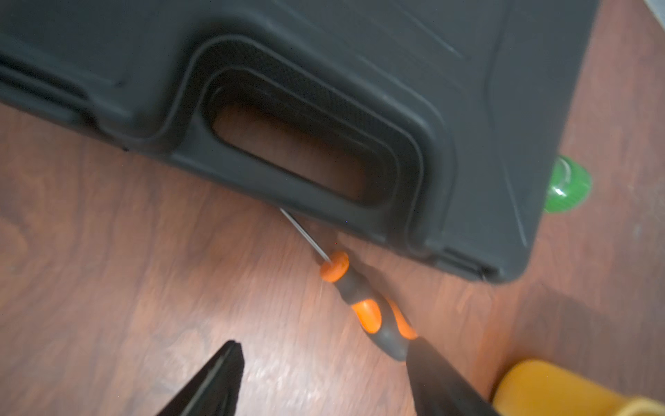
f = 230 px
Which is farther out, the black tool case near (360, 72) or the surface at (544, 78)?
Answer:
My answer is the surface at (544, 78).
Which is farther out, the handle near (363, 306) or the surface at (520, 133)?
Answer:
My answer is the handle near (363, 306).
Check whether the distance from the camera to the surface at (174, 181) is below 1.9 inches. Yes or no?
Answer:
No
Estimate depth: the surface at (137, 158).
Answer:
Maybe 116 millimetres.
